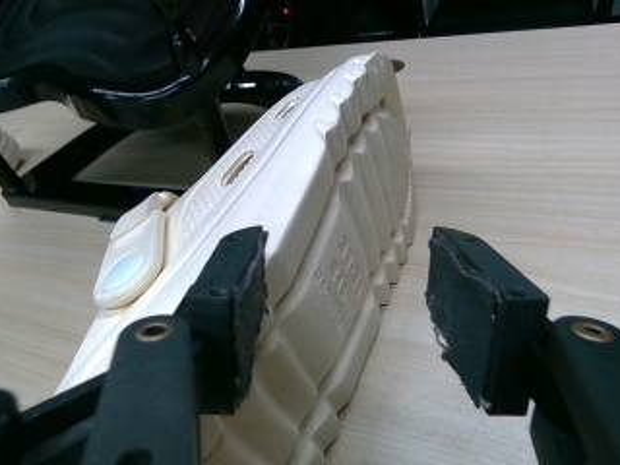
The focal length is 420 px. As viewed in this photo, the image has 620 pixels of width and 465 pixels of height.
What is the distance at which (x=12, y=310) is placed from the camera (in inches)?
10.62

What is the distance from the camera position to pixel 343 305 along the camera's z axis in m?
0.163

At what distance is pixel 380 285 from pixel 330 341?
58 mm

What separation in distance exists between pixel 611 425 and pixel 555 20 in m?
1.236

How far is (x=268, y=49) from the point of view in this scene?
6.177ft

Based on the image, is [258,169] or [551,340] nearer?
[551,340]

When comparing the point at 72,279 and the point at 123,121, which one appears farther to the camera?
the point at 72,279

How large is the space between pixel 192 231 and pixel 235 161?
4.3 centimetres

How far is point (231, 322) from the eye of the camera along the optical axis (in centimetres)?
7.2

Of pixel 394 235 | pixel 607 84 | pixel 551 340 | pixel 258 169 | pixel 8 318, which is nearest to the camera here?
pixel 551 340

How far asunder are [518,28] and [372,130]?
107.1 cm

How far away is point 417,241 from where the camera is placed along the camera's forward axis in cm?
24.3

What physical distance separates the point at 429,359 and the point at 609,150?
19.9 centimetres

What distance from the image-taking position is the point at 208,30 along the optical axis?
0.720 feet

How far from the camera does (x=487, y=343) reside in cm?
7.3

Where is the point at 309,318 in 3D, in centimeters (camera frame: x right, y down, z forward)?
(0.0, 2.6, 12.8)

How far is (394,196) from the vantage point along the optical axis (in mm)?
212

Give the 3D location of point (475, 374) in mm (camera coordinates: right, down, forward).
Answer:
(31, 26, 78)

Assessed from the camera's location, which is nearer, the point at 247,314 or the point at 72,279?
the point at 247,314

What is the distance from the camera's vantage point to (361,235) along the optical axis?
17.7 cm

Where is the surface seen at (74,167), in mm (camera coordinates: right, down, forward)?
(-226, -62, 402)

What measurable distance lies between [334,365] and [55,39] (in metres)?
0.292

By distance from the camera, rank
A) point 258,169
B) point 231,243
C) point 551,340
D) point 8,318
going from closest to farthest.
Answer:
point 551,340 < point 231,243 < point 258,169 < point 8,318
